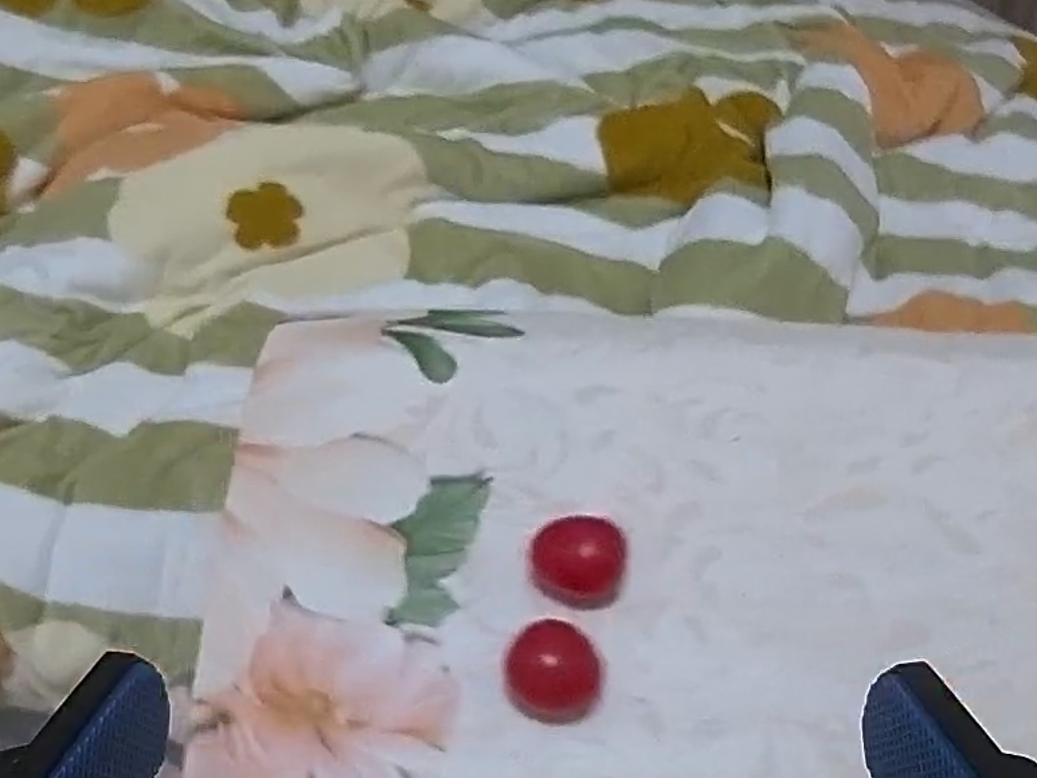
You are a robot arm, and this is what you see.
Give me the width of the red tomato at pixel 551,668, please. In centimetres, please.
It's about 3.1 centimetres across.
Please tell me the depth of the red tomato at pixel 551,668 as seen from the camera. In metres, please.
The depth is 0.260 metres.
